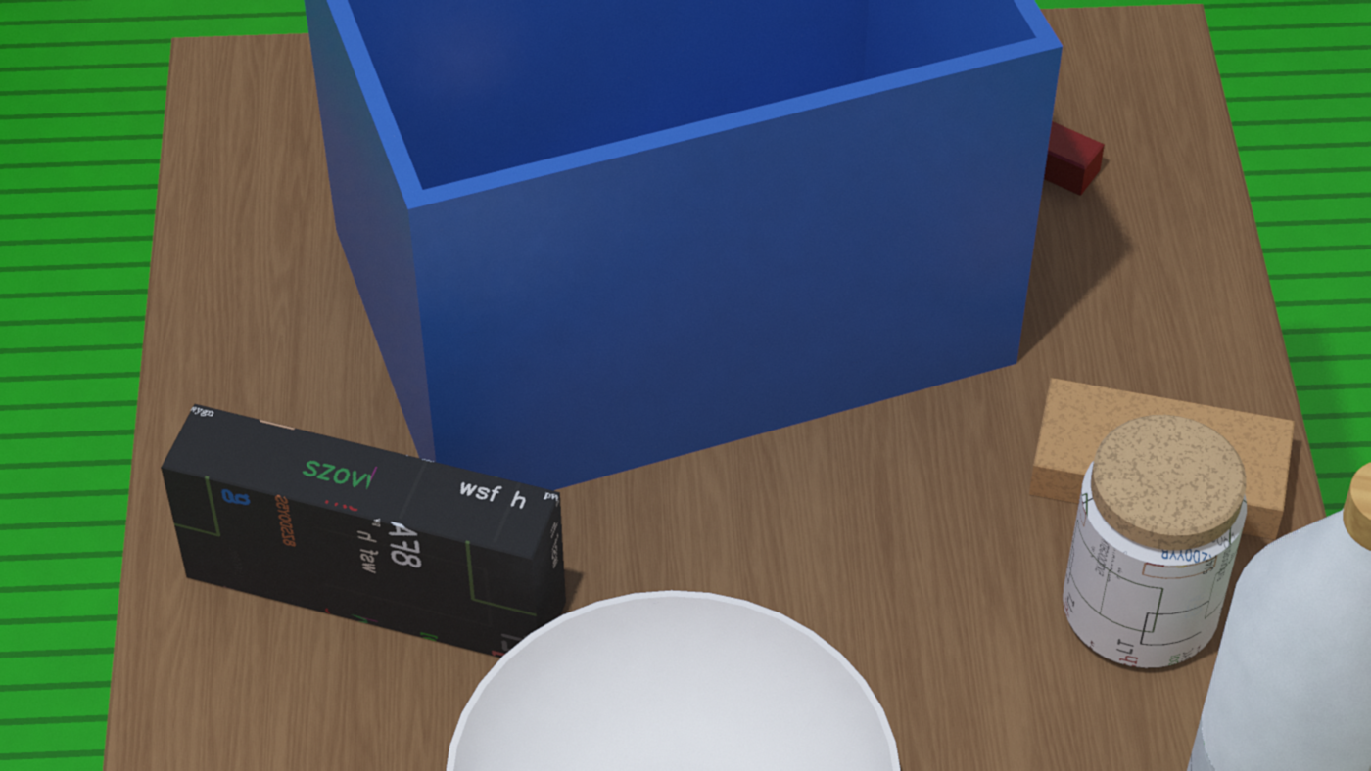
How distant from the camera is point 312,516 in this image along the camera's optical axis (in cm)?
125.8

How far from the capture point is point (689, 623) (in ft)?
4.151

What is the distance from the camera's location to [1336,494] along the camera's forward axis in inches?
86.71

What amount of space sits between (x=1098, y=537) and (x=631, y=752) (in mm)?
230

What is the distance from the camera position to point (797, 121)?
1224mm

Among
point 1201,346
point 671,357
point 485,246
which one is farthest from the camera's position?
point 1201,346

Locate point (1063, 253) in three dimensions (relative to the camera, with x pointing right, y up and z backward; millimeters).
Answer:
(196, 68, -1463)

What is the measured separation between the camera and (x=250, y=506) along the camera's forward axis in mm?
1268

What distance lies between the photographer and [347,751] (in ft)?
4.171

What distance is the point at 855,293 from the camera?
1.329 m

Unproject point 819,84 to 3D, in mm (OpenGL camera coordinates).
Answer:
(71, 160, -1501)

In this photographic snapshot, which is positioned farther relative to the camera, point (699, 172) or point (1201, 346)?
point (1201, 346)

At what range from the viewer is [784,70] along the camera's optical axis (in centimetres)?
148.4

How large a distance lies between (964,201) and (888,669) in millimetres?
220

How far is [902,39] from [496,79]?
207 millimetres

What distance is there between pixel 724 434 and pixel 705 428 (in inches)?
0.53

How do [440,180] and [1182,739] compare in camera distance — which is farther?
[440,180]
